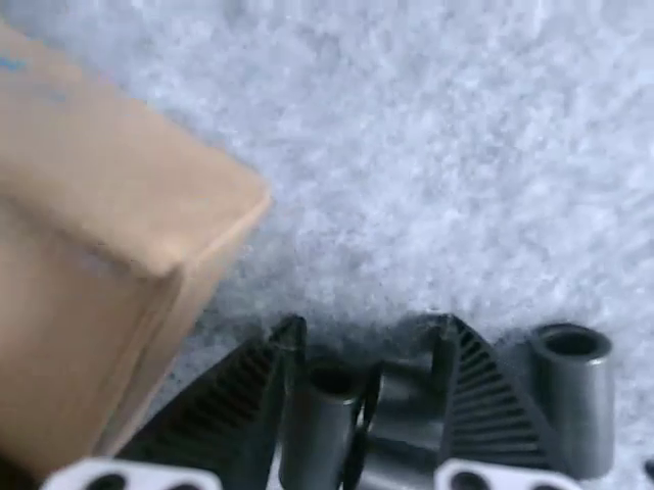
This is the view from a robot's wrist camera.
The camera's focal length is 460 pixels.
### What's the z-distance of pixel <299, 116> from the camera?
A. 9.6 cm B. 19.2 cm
A. 9.6 cm

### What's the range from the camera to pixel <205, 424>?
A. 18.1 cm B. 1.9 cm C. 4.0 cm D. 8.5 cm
D. 8.5 cm

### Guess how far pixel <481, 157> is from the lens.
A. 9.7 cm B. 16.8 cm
A. 9.7 cm

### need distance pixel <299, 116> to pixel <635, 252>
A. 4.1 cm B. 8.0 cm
B. 8.0 cm

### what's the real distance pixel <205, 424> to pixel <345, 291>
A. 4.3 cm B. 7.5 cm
A. 4.3 cm

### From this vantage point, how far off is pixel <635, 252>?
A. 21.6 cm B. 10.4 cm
B. 10.4 cm

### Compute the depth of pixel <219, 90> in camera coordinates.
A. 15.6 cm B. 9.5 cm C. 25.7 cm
B. 9.5 cm

